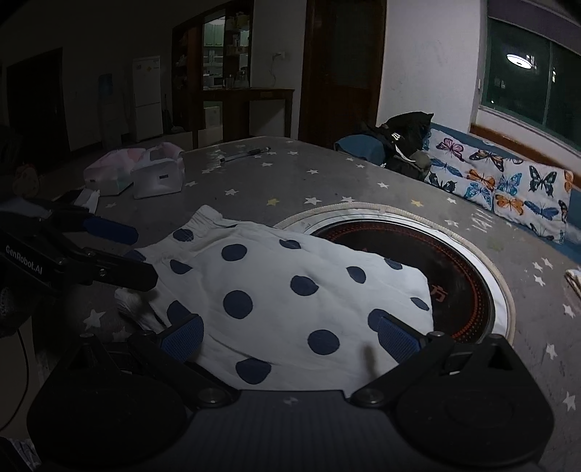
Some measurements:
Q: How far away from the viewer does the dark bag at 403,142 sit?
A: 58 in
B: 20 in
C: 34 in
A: A: 58 in
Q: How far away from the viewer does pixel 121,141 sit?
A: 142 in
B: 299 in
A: A: 142 in
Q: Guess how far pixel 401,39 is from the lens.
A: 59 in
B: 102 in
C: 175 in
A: A: 59 in
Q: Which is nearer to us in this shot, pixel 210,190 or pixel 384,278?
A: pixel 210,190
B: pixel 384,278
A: B: pixel 384,278
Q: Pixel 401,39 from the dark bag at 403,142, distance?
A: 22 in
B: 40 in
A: B: 40 in
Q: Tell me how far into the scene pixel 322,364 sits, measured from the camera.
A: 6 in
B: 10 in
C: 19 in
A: A: 6 in
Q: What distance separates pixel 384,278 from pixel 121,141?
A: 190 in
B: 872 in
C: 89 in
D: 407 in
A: A: 190 in
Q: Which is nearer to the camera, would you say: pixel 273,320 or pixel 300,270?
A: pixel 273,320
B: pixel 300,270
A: A: pixel 273,320
